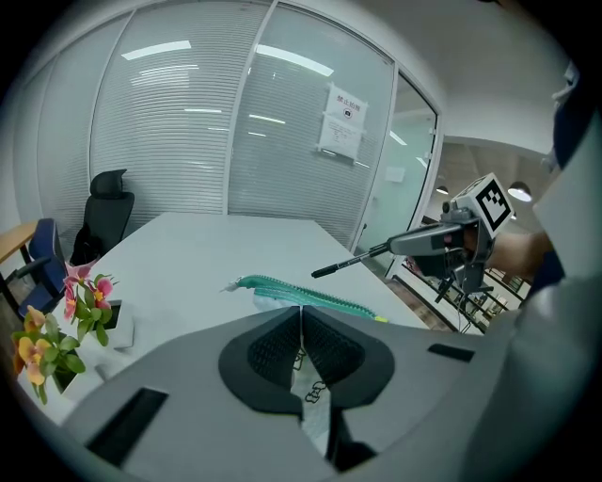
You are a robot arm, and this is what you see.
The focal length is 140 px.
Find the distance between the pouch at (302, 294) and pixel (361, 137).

Approx. 1.193 meters

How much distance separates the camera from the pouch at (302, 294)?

Approx. 0.130 meters

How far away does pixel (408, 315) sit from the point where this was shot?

Approx. 0.327 meters

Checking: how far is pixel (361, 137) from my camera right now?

Approx. 0.884 meters

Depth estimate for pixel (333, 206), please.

Approx. 1.065 meters

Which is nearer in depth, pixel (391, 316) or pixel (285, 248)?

Pixel (391, 316)

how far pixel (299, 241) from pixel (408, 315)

Approx. 0.505 meters

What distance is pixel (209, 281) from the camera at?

Approx. 0.329 meters

